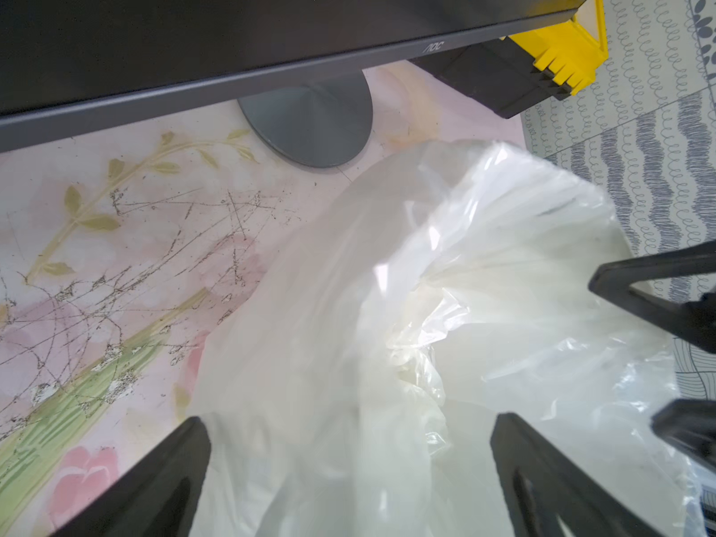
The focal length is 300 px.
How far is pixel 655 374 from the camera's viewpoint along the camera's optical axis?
195mm

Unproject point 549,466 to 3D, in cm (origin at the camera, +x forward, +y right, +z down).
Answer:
(7.3, 4.6, 4.4)

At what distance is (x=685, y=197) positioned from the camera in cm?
53.2

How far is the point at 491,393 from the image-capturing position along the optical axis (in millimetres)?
242

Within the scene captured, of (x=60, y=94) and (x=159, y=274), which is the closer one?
(x=60, y=94)

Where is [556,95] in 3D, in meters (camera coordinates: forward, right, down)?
(0.524, 0.345, -0.282)

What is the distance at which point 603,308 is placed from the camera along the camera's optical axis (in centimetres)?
20.5

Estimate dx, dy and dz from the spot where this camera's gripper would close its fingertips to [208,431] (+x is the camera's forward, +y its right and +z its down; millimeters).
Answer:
(31, -62, 15)

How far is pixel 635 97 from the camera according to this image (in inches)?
22.82

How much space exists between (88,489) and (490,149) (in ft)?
1.25

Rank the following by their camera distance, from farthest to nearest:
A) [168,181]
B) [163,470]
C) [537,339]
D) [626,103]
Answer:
[626,103], [168,181], [537,339], [163,470]

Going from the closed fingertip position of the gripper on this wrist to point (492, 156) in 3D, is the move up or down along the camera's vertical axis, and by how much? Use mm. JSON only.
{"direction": "up", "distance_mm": 89}

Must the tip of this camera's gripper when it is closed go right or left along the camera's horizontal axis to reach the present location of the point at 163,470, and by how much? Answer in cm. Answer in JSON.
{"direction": "left", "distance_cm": 4.6}

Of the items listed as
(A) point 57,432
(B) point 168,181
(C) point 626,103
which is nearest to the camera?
(A) point 57,432

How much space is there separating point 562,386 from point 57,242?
0.43 metres

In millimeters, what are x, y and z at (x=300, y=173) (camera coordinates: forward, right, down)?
(381, -74, -114)

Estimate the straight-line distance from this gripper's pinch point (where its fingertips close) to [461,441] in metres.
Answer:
0.19

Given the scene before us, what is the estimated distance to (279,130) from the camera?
14.34 inches

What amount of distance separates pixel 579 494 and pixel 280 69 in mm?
203

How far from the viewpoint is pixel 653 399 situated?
196 mm

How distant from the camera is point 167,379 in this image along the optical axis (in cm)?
29.2

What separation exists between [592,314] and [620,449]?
0.08m

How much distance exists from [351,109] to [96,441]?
44.2cm

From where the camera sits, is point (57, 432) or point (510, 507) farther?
point (57, 432)

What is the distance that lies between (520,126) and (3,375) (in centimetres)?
81.8

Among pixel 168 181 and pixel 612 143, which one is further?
pixel 612 143

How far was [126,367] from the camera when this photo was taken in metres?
0.28
